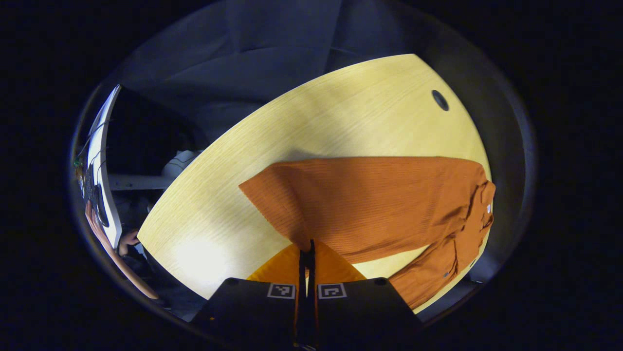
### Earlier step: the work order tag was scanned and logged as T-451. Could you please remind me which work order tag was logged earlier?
T-451

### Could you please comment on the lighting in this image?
The tabletop is brightly lit with a glare spot at the lower left, while the edges of the image are very dark.

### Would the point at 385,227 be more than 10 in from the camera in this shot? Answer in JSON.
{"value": false}

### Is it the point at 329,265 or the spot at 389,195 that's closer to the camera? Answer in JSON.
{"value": "point at 329,265"}

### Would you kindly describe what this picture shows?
A gripper with orange fingers is reaching over a light wooden tabletop where a rust-orange piece of clothing is laid out, with a person's arm partly visible at the left.

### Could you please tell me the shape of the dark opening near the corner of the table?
Oval

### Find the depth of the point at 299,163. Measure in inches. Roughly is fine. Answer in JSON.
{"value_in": 6}

